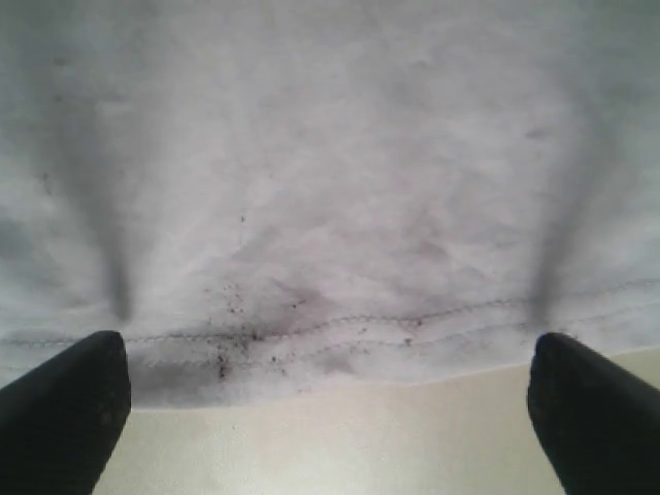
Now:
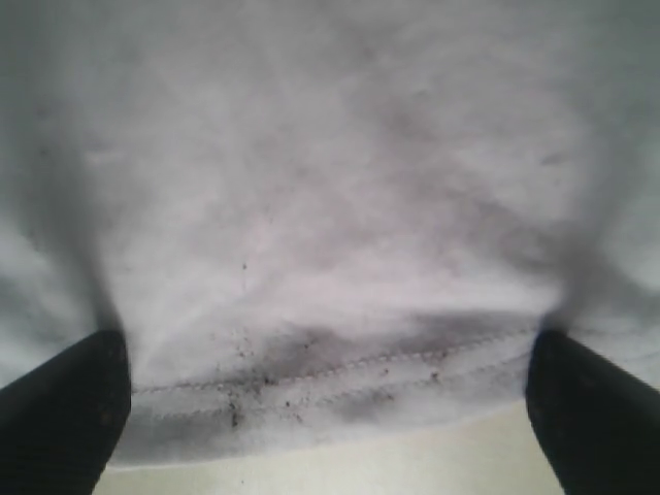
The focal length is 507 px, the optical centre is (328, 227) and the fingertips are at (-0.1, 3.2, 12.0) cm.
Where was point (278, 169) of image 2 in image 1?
[280, 129]
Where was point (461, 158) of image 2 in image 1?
[451, 127]
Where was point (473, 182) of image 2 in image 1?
[461, 150]
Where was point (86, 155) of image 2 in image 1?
[99, 105]
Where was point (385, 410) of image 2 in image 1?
[361, 362]
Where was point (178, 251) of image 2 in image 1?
[182, 203]
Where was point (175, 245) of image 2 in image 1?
[179, 198]
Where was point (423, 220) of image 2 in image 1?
[411, 184]
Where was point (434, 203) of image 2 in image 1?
[423, 169]
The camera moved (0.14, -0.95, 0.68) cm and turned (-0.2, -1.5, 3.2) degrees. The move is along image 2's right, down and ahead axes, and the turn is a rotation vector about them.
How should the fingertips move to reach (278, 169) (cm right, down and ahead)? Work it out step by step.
Match in image 1: (280, 129)
Lens distortion: small
Corrected for the turn = (280, 129) rotated by (0.2, 1.5, -3.2) degrees = (288, 130)
Parallax in y = 130 - 169 = -39 px
Pixels from centre = 130 - 227 = -97 px
Depth = (focal length * move down - pixels from centre * move ahead) / parallax = (507 * (-0.95) - (-97) * 0.68) / (-39) = (-481.65 - (-65.96)) / (-39) = -415.69 / (-39) = 10.7 cm
Right of the camera = (x - centre x) * depth / focal length = (278 - 328) * 10.7 / 507 = -1.1 cm
Down from the camera = (y - centre y) * depth / focal length = (169 - 227) * 10.7 / 507 = -1.2 cm
From the fingertips = (right, down, depth) - fingertips = (-1.1, -1.2, 10.7) - (-0.1, 3.2, 12.0) = (-1.0, -4.4, -1.3) cm
Would the fingertips close on that exact spot? no
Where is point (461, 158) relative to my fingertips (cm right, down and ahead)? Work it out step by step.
Match in image 1: (451, 127)
Lens distortion: small
Corrected for the turn = (451, 127) rotated by (0.2, 1.5, -3.2) degrees = (459, 117)
Parallax in y = 117 - 158 = -41 px
Pixels from centre = 117 - 227 = -110 px
Depth = (focal length * move down - pixels from centre * move ahead) / parallax = (507 * (-0.95) - (-110) * 0.68) / (-41) = (-481.65 - (-74.8)) / (-41) = -406.85 / (-41) = 9.9 cm
Right of the camera = (x - centre x) * depth / focal length = (461 - 328) * 9.9 / 507 = 2.6 cm
Down from the camera = (y - centre y) * depth / focal length = (158 - 227) * 9.9 / 507 = -1.3 cm
From the fingertips = (right, down, depth) - fingertips = (2.6, -1.3, 9.9) - (-0.1, 3.2, 12.0) = (2.7, -4.5, -2.1) cm
Would the fingertips close on that exact spot? no
